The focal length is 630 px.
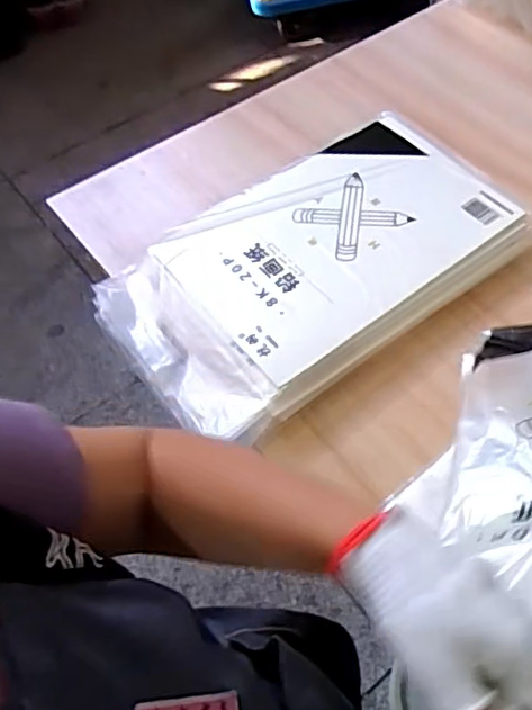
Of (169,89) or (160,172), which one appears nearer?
(160,172)

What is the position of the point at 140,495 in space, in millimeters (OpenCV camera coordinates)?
(-79, 97, 454)

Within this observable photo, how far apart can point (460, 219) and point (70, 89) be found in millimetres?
1930

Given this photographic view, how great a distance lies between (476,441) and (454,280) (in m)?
0.265

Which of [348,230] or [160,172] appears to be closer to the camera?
[348,230]

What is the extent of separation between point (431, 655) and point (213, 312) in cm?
50.3

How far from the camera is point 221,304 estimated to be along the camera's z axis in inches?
28.87

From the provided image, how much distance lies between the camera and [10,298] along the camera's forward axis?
2.009 meters

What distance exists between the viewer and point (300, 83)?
0.989m

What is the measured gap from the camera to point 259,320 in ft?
2.327

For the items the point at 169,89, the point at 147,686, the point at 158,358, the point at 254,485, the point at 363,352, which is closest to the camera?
the point at 147,686

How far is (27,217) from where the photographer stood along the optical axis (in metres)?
2.163

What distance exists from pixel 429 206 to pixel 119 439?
49.6cm

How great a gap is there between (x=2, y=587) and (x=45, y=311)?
5.792 feet

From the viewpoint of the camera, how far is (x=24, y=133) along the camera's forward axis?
2.326 metres

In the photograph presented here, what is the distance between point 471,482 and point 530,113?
672mm

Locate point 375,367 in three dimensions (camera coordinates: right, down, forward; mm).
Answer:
(123, 15, 677)

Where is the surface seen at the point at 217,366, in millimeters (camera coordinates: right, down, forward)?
(-42, 14, 702)

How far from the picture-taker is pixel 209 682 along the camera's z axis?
12.85 inches

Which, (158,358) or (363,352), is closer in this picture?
(363,352)

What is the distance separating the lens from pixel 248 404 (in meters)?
0.666

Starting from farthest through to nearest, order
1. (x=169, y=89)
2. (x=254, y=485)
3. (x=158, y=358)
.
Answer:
(x=169, y=89)
(x=158, y=358)
(x=254, y=485)

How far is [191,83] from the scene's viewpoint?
2.266 metres
